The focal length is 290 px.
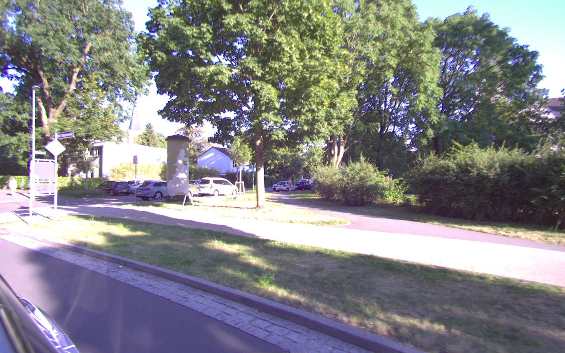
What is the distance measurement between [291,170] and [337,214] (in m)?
56.0

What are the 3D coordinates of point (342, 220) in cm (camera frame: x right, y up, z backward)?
(223, -152, -1012)

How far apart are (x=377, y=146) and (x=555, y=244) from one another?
32.4 meters

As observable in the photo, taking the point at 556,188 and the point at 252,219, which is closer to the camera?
the point at 556,188

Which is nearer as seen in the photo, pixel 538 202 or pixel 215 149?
pixel 538 202

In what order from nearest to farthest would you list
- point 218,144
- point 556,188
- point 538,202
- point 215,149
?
point 556,188 → point 538,202 → point 218,144 → point 215,149

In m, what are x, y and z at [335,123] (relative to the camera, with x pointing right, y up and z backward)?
(1.98, 1.76, -10.21)

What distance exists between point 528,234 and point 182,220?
1034cm

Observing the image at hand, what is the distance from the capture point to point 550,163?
864 centimetres

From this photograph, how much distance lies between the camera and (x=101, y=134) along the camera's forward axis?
88.5 feet

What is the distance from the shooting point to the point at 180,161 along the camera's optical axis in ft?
62.0

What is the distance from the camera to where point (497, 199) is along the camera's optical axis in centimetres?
947

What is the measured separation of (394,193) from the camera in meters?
16.1

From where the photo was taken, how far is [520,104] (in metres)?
34.5

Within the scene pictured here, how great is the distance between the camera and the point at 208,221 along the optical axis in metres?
10.1

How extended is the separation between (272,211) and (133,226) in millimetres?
5308

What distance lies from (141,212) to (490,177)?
1363cm

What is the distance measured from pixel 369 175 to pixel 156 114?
10.1 meters

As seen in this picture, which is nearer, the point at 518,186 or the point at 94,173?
the point at 518,186

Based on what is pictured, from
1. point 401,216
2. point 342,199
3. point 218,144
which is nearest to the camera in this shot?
point 401,216

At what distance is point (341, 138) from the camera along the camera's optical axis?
3124 cm

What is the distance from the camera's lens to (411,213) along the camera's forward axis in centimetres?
1240

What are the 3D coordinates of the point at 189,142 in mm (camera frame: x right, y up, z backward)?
(-5835, 2131, -19364)
